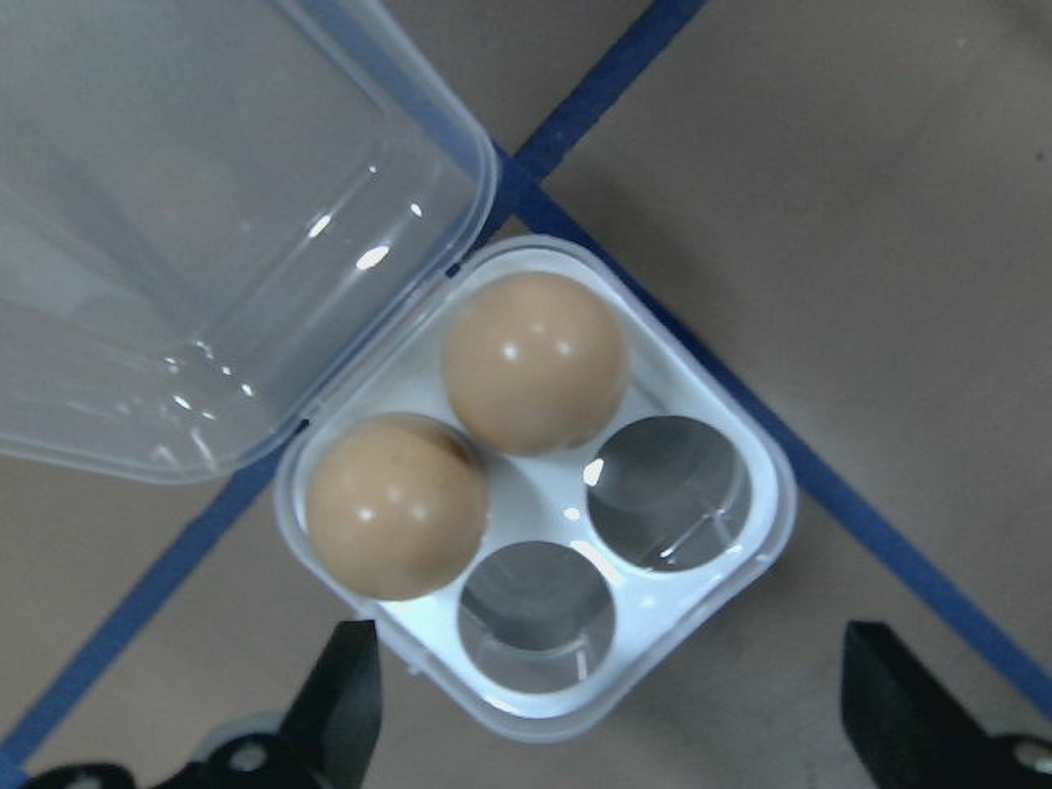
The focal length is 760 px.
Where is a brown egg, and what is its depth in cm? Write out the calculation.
Position in the image: (396, 493)
Opposite edges: (396, 415), (396, 599)
Size in pixels = 599 - 415 = 184 px
Actual size ≈ 4.1 cm
Distance from the camera = focal length × actual size / size in pixels = 760 × 4.1 / 184 = 16.9 cm
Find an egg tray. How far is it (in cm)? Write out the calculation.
Position in the image: (571, 600)
Opposite edges: (381, 337), (674, 645)
Size in pixels = √((674 - 381)² + (645 - 337)²) = 425 px
Actual size ≈ 10.6 cm
Distance from the camera = focal length × actual size / size in pixels = 760 × 10.6 / 425 = 19.0 cm
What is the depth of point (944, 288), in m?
0.21
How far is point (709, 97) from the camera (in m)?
0.20
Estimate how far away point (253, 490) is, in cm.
22.3
